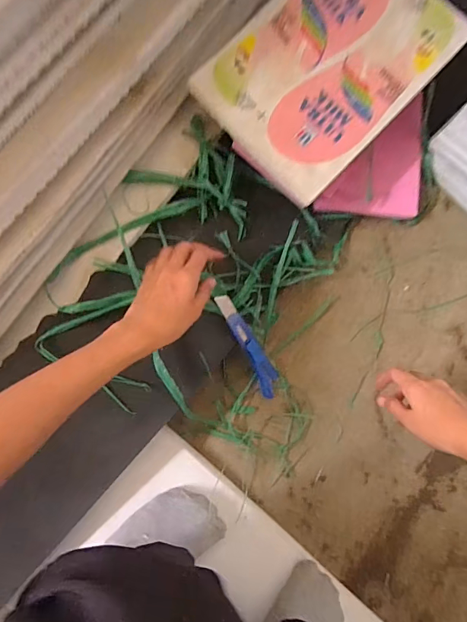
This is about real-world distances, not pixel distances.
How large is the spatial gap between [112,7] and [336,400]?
0.53 metres

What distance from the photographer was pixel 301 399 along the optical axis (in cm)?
57.2

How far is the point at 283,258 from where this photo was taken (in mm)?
546

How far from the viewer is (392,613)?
21.13 inches

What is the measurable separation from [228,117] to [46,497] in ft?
1.59

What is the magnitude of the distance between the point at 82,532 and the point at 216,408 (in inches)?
8.58

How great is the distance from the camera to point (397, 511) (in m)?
0.56

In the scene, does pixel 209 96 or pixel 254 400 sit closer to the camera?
pixel 209 96

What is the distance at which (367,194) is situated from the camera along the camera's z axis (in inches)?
21.81

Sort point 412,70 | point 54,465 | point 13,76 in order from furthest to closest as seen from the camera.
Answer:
point 412,70
point 54,465
point 13,76

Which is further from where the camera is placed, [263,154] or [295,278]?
[295,278]

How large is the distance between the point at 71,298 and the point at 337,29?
446mm

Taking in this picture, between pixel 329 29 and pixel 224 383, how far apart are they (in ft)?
1.46

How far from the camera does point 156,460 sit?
503 mm

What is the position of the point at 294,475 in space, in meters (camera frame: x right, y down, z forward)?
(0.081, 0.223, 0.555)

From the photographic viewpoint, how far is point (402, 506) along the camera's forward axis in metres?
0.56

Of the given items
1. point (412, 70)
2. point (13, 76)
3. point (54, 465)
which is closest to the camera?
point (13, 76)

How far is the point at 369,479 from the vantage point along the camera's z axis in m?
0.56

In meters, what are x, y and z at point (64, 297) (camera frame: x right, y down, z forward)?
(-0.207, -0.016, 0.494)

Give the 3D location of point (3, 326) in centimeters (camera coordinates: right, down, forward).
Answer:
(-27.5, 1.9, 47.7)

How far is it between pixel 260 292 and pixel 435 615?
1.604ft

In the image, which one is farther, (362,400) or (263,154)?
(362,400)

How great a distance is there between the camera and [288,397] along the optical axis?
56.8 cm
